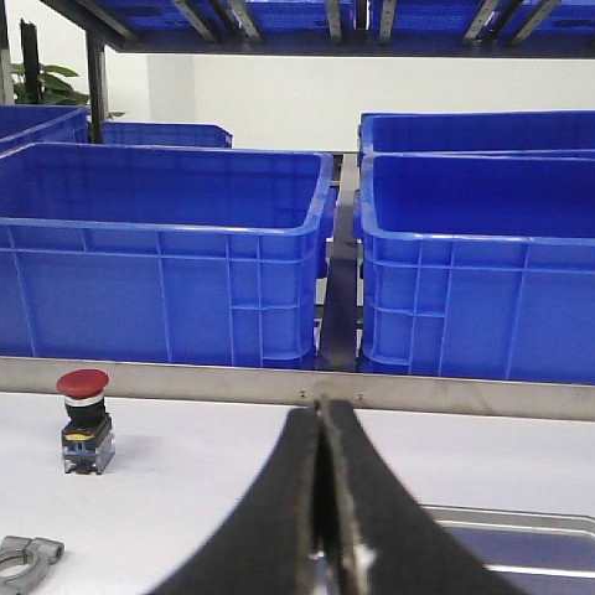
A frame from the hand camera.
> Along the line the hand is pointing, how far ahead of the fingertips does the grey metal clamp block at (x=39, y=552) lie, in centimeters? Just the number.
20.6
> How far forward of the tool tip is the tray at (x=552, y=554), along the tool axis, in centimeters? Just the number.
21.9
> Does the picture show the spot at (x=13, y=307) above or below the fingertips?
above
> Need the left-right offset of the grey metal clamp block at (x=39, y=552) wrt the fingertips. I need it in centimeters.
left: 17.6
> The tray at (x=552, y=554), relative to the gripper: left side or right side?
right
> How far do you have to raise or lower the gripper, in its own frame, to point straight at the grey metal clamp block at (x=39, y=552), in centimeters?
down: 22.5
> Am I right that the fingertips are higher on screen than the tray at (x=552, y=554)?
yes
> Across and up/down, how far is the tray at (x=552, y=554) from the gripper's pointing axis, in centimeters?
right: 15.4, then down: 23.8
